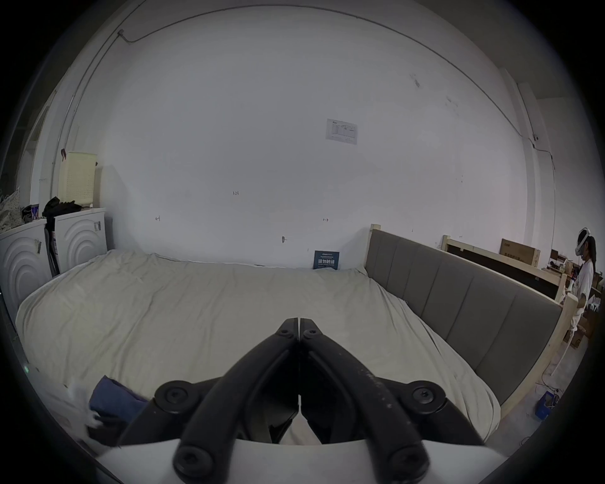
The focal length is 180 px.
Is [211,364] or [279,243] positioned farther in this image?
[279,243]

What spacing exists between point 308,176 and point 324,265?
619 millimetres

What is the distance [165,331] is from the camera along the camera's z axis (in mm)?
410

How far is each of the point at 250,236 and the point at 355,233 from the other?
0.74m

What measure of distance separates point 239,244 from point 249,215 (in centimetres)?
20.8

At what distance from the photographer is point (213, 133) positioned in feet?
3.25

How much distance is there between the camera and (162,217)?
106.5 centimetres

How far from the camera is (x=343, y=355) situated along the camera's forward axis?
2.62 inches

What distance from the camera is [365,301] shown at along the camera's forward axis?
748 mm

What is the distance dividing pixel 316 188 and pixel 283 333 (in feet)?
3.75

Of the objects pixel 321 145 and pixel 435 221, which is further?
pixel 435 221

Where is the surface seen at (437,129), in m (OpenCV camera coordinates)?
(1.246, -1.047, 1.121)

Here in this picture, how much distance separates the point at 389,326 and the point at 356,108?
1.39 meters

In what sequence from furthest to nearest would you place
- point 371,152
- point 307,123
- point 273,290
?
point 371,152, point 307,123, point 273,290

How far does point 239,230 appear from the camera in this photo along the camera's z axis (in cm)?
115.1

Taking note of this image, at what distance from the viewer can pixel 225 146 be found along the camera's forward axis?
1023mm

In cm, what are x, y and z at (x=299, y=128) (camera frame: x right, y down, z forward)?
(-2.0, -76.7, 105.2)

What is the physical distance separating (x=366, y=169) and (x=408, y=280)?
82.6cm

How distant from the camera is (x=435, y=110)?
42.40 inches

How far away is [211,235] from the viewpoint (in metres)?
1.14

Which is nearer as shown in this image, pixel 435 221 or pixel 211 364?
pixel 211 364

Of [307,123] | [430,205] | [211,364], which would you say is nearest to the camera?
[211,364]

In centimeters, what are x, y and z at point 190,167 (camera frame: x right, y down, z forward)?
(-78.4, -52.2, 102.2)
